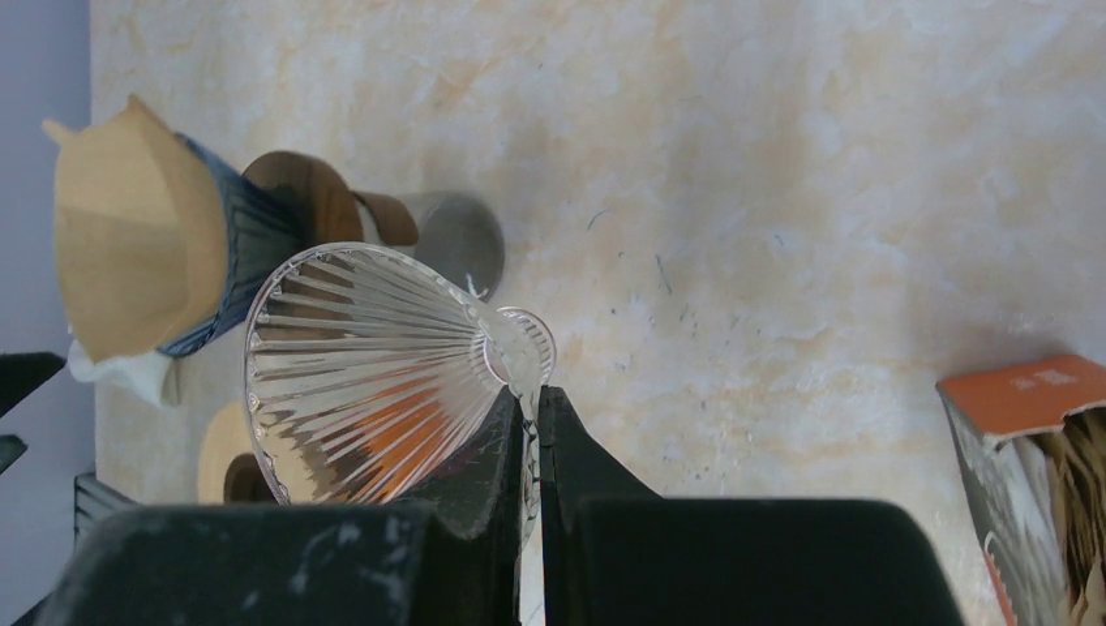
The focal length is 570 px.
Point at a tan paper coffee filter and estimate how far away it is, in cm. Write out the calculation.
Location: (140, 224)
Opposite edges: (116, 117), (160, 345)
Apparent span = sqrt((160 - 116)**2 + (345 - 117)**2) = 232 px
True span ~ 8.6 cm
Distance from the camera = focal length * true span / apparent span = 570 * 8.6 / 232 = 21.1 cm
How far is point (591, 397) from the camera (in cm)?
36.0
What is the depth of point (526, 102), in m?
0.37
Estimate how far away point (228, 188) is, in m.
0.22
